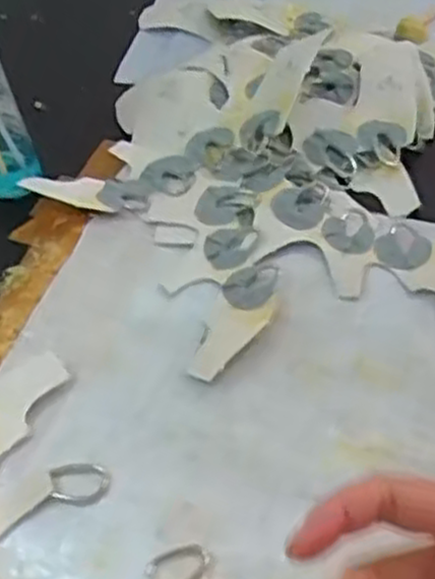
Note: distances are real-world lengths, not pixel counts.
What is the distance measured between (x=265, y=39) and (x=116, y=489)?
0.384 m

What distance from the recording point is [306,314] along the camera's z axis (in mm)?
445

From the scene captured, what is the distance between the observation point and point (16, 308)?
1.560 feet

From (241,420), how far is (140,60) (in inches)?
14.19

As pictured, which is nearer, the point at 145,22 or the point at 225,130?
the point at 225,130

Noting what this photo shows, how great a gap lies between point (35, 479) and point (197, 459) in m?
0.078

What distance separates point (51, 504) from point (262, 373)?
121mm

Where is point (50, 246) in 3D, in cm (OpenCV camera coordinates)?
(-10.5, -2.8, 51.0)

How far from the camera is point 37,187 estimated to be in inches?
20.51

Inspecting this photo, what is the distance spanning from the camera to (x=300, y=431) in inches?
15.79

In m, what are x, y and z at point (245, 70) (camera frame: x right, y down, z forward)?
(0.020, -0.160, 0.570)

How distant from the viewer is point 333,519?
280 millimetres

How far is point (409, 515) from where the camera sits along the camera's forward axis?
28.8 cm

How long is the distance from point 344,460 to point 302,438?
0.023 meters

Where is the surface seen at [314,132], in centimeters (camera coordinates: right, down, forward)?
(6.6, -10.6, 52.9)

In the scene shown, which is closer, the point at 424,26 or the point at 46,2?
the point at 424,26

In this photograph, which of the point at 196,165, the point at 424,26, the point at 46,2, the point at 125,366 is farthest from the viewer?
the point at 46,2

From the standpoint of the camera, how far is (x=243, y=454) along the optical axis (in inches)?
15.62

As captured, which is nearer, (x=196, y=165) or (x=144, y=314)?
(x=144, y=314)

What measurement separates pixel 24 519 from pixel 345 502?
0.559 ft

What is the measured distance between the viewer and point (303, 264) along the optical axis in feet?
1.525

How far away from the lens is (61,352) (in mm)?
441

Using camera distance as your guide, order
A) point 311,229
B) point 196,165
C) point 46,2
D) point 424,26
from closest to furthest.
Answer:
point 311,229 → point 196,165 → point 424,26 → point 46,2
